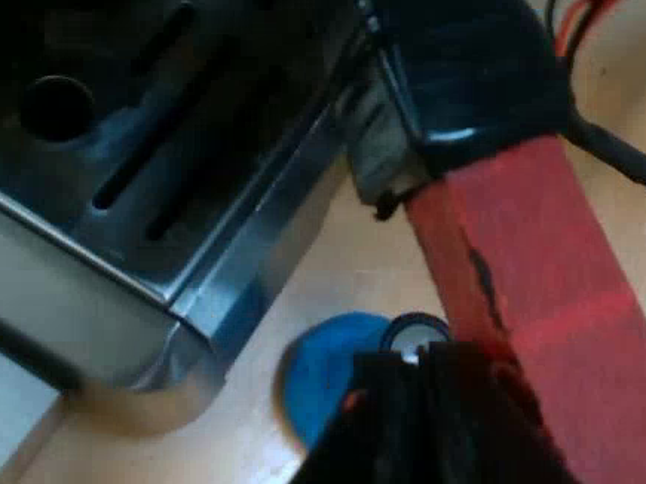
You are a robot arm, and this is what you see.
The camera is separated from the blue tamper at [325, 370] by 280 millimeters.
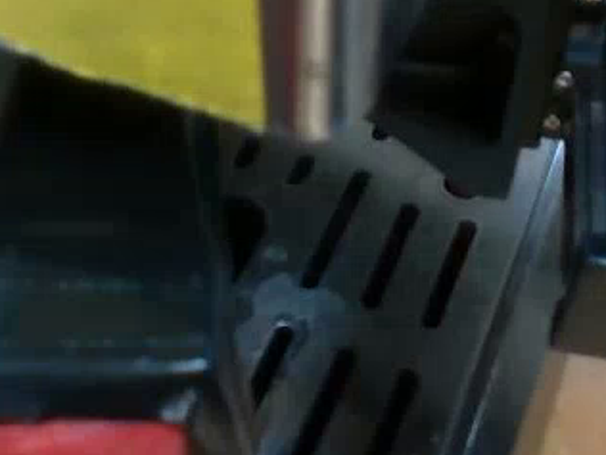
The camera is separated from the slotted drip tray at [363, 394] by 266 millimeters.
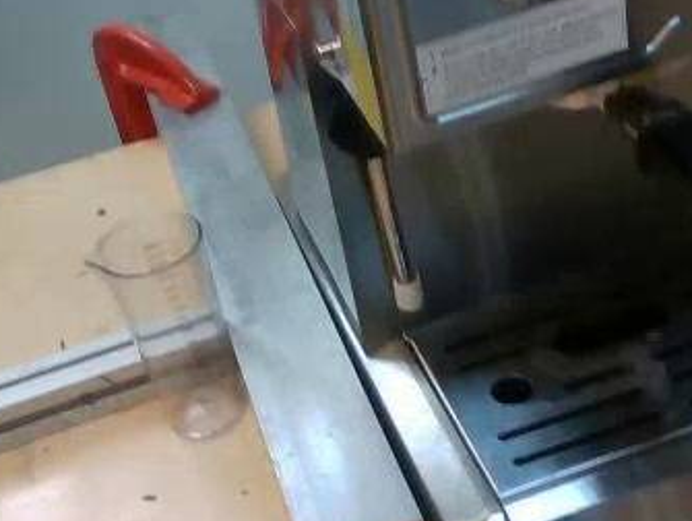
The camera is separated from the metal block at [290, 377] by 590 millimeters.
